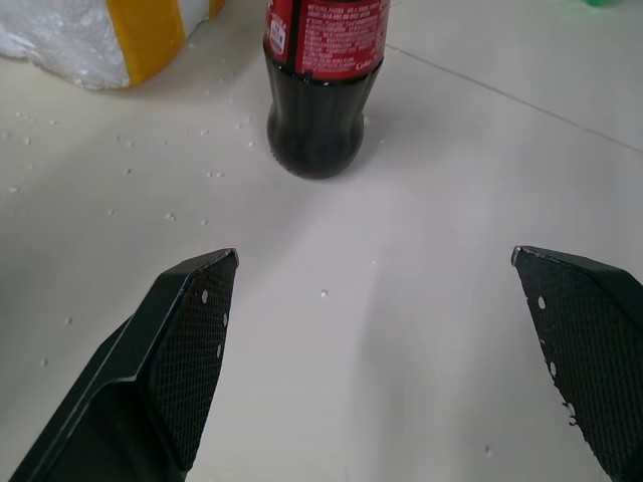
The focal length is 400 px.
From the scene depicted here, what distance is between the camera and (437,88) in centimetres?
29.9

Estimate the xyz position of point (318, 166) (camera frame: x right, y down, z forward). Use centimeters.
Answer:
(0.2, -4.4, 23.2)

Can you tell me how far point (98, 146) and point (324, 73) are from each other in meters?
0.153

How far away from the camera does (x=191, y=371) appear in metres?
0.071

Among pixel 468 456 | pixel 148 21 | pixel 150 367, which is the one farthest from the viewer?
pixel 148 21

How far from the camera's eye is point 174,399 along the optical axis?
6.5cm

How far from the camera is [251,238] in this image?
8.80 inches

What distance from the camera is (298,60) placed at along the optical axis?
175 mm

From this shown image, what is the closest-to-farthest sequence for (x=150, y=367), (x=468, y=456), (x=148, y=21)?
(x=150, y=367), (x=468, y=456), (x=148, y=21)

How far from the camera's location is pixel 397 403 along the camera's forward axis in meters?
0.190

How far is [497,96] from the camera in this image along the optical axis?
1.006 feet

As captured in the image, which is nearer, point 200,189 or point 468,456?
point 468,456

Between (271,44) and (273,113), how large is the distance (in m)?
0.050

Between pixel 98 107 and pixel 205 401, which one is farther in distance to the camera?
pixel 98 107

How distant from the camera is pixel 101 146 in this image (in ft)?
0.798

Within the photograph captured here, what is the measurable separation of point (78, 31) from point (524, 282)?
0.798 feet

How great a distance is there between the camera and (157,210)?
225 millimetres

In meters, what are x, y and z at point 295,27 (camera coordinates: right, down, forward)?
(-0.008, -0.089, 0.165)

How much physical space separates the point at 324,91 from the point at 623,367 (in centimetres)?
15.9

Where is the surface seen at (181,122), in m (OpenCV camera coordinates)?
(-0.088, -0.078, 0.259)

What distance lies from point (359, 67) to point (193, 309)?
0.484ft

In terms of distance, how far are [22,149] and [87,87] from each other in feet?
0.179

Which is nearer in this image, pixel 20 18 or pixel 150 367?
pixel 150 367
